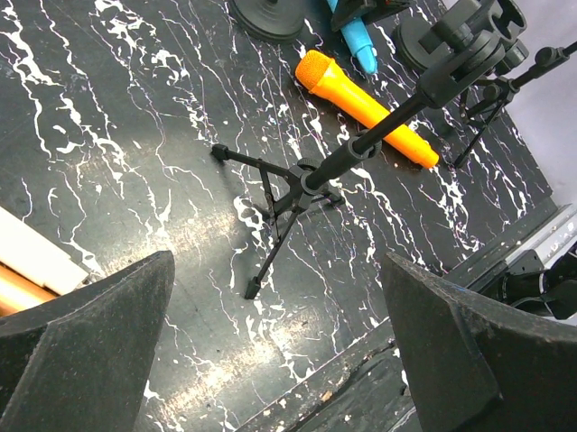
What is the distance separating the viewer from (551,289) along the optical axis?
0.439 meters

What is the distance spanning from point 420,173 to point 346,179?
13.3cm

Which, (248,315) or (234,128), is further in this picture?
(234,128)

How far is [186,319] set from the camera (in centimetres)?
32.8

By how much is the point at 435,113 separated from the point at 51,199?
1.782 feet

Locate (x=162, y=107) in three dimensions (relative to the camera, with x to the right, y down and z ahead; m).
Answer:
(-0.137, -0.117, 0.379)

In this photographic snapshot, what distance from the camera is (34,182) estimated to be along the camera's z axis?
0.307 meters

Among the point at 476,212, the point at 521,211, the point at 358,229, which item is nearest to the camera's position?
the point at 358,229

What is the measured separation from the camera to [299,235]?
40.4cm

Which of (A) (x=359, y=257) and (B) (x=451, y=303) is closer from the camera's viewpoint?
(B) (x=451, y=303)

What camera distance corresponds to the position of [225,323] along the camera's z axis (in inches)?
13.47

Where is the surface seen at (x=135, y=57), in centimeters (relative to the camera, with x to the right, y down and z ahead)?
(-16.8, -17.4, 38.3)

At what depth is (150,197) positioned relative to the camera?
13.65 inches

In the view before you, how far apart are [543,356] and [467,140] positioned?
1.981 feet

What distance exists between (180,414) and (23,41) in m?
0.383

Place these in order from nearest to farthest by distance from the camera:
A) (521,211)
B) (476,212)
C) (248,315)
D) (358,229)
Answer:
(248,315), (358,229), (476,212), (521,211)

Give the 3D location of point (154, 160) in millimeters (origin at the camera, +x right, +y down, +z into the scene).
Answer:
(-137, -56, 359)

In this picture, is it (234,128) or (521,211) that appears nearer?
(234,128)

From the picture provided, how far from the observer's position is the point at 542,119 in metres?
0.638

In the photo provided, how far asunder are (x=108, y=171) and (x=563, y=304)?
53.2 cm

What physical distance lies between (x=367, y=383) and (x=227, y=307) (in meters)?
0.181

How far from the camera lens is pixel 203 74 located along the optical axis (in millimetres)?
412

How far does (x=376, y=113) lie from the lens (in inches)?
18.39
